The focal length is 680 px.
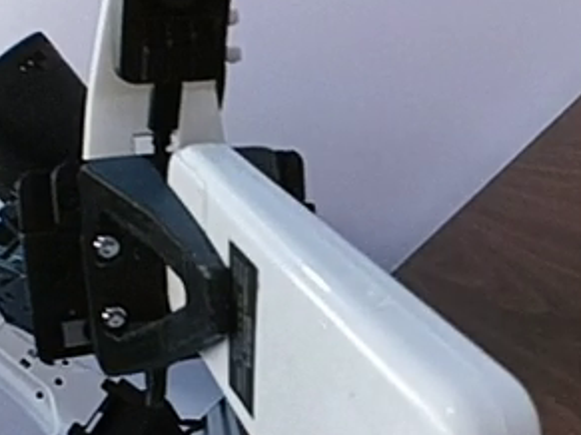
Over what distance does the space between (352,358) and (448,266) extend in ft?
1.784

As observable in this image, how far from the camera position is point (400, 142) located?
0.733 metres

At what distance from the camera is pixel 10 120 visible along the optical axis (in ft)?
0.852

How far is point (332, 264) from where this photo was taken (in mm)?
112

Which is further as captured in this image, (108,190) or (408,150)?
(408,150)

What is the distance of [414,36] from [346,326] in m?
0.673

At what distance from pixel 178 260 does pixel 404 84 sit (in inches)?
24.02

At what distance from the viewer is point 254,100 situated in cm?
70.5

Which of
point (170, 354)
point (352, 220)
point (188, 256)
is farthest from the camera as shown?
point (352, 220)

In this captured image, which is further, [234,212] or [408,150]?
[408,150]

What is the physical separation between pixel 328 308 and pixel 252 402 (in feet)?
0.143

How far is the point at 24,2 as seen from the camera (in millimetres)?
653

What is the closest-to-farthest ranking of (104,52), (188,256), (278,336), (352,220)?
(278,336), (188,256), (104,52), (352,220)

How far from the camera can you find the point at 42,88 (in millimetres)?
266

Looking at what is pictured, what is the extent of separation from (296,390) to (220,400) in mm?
674

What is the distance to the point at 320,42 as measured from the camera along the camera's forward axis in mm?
707

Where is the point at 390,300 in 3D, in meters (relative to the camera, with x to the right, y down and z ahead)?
(0.015, 0.012, 0.100)

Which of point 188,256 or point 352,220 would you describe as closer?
point 188,256

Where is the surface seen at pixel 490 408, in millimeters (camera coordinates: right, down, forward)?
(24, 23, 77)

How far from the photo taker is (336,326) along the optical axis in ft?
0.327

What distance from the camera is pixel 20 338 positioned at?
48.1 centimetres

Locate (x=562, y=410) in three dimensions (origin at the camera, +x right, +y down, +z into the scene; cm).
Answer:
(16.0, 11.3, 36.6)

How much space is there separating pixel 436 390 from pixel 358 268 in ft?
0.111
